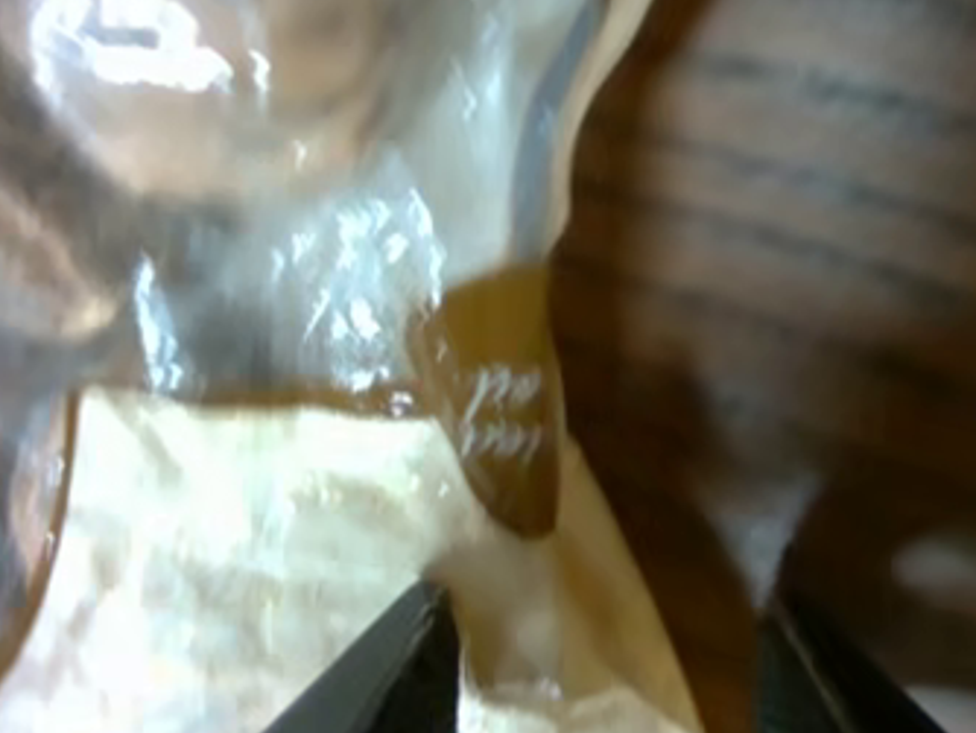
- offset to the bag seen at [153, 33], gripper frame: left by 1.9 in, then up by 2.1 in, then forward by 1.2 in
